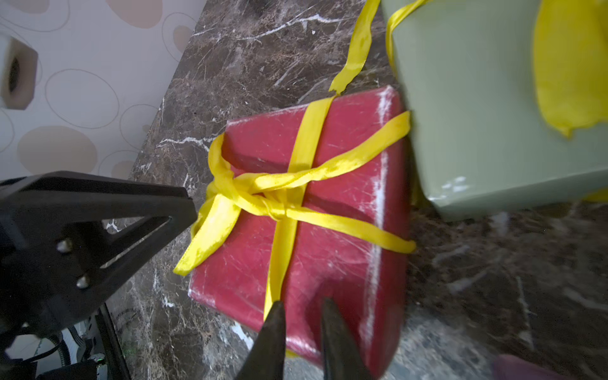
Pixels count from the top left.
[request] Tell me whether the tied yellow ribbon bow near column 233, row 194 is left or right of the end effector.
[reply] left
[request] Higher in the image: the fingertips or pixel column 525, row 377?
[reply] the fingertips
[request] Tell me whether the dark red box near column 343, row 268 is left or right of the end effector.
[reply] right
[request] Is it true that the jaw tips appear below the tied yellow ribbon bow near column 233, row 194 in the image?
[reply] yes
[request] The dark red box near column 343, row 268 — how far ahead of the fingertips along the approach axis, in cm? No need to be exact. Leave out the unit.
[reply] 1
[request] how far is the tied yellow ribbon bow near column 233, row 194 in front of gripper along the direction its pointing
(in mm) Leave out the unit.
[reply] 45
